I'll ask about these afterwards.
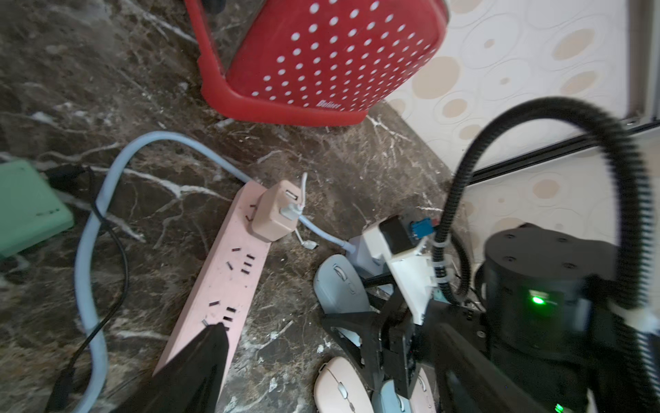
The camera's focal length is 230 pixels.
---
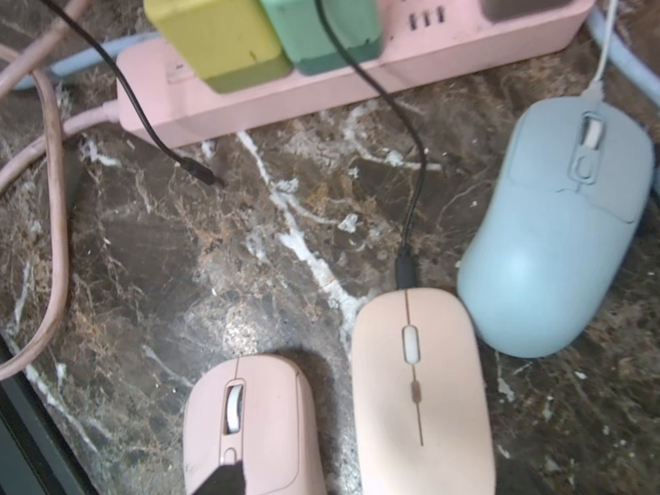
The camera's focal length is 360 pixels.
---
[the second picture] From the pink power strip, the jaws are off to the left as seen in the photo.
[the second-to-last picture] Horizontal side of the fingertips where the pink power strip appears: left
